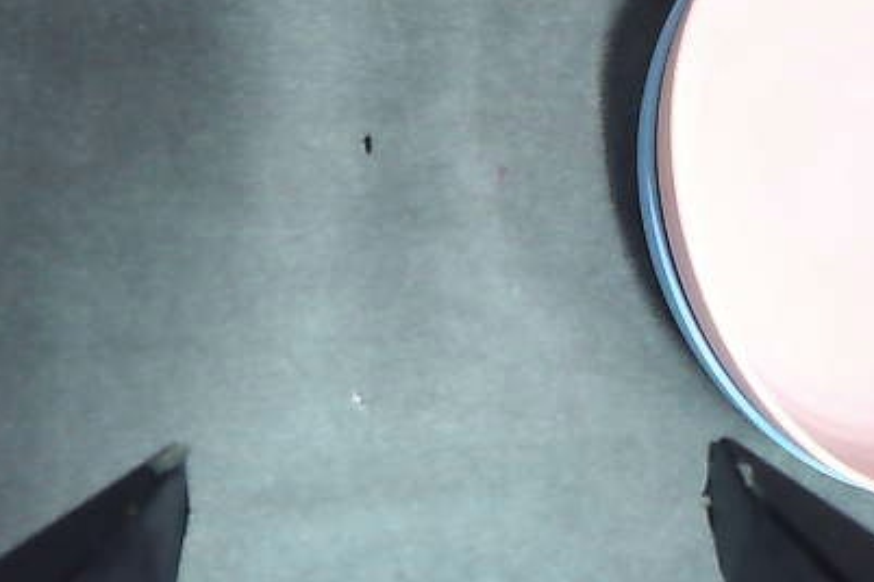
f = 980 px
<question>Sideways distance, fingertips to the blue plate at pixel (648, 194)? In centimeters, please.</question>
<answer>6 right</answer>
<question>How far is the blue plate beyond where the jaws currently end, along the gripper axis? In centimeters, please.</question>
<answer>17</answer>
